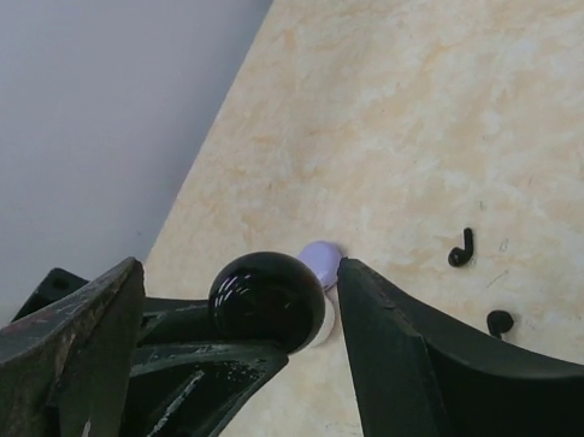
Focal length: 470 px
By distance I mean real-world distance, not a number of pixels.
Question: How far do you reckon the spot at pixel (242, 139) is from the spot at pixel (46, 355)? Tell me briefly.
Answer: Close to 60cm.

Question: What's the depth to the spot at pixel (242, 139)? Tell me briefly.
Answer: Somewhere near 66cm.

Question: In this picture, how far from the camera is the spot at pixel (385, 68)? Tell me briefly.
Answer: I'd say 52cm.

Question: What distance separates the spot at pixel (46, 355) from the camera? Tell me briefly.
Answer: Its depth is about 8cm.

